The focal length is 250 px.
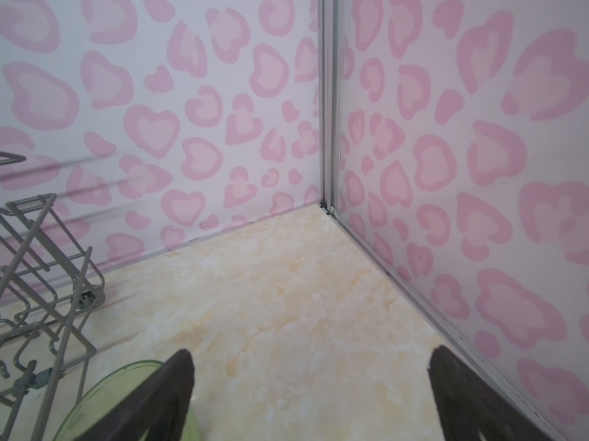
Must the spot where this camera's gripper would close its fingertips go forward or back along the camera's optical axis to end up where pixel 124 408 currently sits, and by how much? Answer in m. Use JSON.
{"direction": "back", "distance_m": 0.024}

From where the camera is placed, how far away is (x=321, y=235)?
459 millimetres

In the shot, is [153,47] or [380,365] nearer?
[380,365]

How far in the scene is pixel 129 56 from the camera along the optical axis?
0.35 meters

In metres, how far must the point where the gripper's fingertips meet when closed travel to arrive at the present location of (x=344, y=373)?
0.22

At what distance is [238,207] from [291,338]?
0.28 m

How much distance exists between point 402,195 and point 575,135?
20.6 centimetres

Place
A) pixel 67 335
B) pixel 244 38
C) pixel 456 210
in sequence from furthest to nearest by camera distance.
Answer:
pixel 244 38 → pixel 456 210 → pixel 67 335

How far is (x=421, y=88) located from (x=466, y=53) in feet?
0.20

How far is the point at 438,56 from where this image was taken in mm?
273

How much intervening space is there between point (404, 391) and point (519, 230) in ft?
0.66

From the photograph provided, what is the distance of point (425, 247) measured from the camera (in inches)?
14.43

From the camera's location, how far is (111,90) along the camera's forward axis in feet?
1.17

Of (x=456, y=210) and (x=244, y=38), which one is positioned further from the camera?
(x=244, y=38)

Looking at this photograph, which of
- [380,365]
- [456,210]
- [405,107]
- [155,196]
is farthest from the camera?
[155,196]

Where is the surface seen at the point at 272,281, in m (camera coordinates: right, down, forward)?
(-0.033, 0.089, 0.387)

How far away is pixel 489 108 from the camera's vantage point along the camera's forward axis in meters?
0.24

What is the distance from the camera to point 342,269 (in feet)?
1.28

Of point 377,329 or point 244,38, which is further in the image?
point 244,38

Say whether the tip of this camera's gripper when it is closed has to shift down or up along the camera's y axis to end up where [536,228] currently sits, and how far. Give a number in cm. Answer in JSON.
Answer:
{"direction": "up", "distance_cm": 4.4}

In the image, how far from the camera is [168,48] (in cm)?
35.6

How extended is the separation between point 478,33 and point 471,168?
124mm

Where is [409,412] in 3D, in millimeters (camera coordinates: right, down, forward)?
(116, 181, 240)

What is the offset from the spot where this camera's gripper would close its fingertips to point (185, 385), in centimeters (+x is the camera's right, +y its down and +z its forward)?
(-4.4, 0.5, -0.2)

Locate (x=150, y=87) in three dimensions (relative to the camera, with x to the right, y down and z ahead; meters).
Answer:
(-0.205, -0.179, 0.369)

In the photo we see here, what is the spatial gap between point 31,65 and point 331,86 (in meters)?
0.41

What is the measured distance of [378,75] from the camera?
0.36 metres
